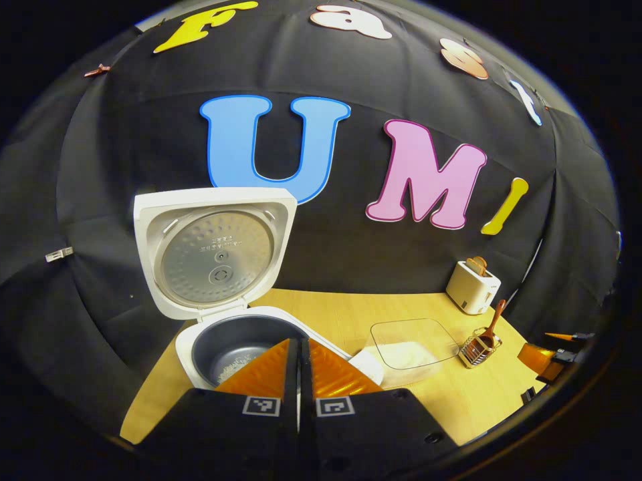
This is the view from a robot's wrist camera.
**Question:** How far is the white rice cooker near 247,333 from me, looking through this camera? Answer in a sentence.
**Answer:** The white rice cooker near 247,333 lies at roughly 37.3 cm from the camera.

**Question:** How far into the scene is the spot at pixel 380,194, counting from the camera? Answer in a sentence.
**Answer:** The spot at pixel 380,194 has a depth from the camera of 52.1 cm.

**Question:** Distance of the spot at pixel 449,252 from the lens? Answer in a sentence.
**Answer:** The camera sees the spot at pixel 449,252 at a depth of 66.2 cm.

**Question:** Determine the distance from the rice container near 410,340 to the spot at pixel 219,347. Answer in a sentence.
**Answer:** A string stretched from the rice container near 410,340 to the spot at pixel 219,347 would measure 47.9 cm.

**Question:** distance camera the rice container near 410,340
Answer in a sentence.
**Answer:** The estimated depth of the rice container near 410,340 from the camera is 49.6 cm.

